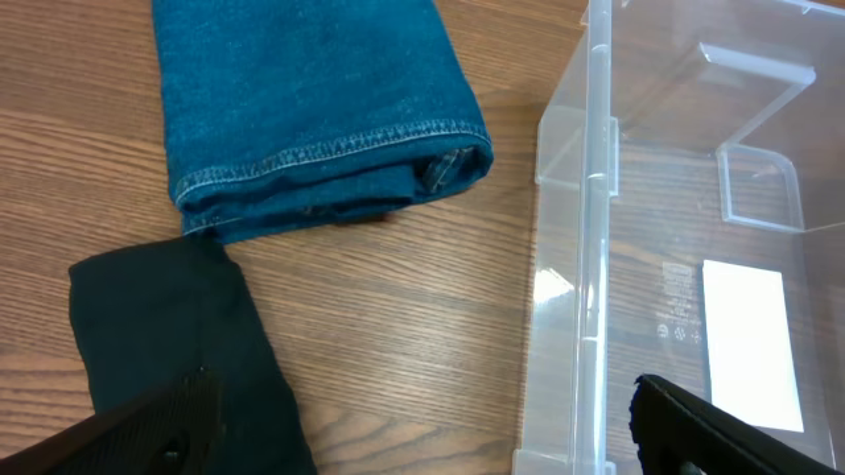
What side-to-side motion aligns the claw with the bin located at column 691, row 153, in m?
0.242 right
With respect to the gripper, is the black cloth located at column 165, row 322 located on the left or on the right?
left
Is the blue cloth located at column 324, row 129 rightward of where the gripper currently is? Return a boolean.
false
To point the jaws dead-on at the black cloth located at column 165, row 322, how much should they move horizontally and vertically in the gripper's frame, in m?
0.156 left, then 0.086 down
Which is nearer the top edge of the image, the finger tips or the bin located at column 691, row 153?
the bin located at column 691, row 153
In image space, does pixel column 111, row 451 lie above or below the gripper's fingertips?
below
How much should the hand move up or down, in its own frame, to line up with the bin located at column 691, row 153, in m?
0.028 down
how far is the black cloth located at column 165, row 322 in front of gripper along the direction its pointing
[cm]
13.7
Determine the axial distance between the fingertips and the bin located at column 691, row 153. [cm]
31.0
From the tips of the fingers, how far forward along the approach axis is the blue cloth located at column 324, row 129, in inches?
7.9
